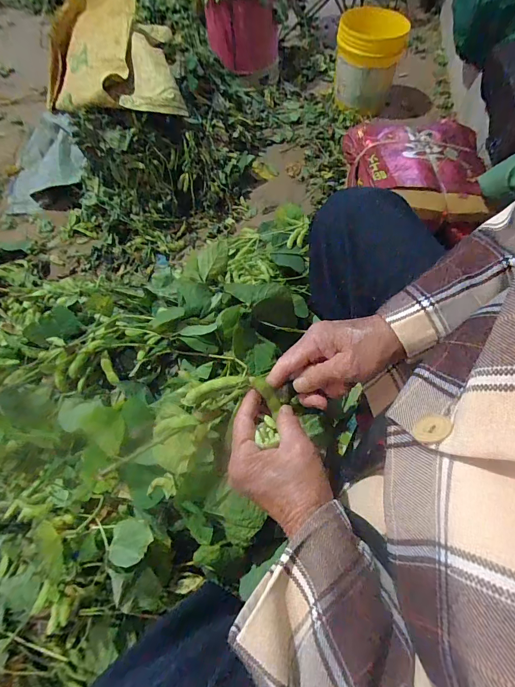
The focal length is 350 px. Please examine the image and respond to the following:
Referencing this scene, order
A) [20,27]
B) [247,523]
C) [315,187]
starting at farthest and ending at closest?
[20,27] → [315,187] → [247,523]

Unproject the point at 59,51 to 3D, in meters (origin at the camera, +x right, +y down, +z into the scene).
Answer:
(-0.566, -0.838, 1.026)

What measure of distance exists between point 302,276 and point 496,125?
87.3 cm

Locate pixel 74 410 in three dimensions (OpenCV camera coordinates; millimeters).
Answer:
(-211, 77, 415)

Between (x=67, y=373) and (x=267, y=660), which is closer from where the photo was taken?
(x=267, y=660)

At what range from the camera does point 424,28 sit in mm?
1525

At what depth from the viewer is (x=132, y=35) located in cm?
87.3

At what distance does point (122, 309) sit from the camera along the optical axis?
1.611 feet

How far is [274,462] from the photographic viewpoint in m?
0.278

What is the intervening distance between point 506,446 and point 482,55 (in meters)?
1.464

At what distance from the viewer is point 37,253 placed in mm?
1002

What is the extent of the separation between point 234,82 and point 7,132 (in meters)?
0.812

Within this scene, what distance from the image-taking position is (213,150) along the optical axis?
1.060m

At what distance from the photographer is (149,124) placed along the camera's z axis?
90.8cm

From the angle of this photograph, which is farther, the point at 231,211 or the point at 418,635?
the point at 231,211

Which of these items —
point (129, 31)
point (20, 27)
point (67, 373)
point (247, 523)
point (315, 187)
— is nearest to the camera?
point (247, 523)

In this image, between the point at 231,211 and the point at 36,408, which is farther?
the point at 231,211

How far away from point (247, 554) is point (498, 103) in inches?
54.87

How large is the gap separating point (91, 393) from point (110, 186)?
0.791 m

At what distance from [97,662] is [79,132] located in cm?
112.1

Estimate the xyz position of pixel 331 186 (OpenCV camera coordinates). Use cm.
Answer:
(24.4, -51.6, 114.1)

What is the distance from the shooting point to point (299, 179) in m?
1.189

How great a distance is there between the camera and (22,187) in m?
1.116
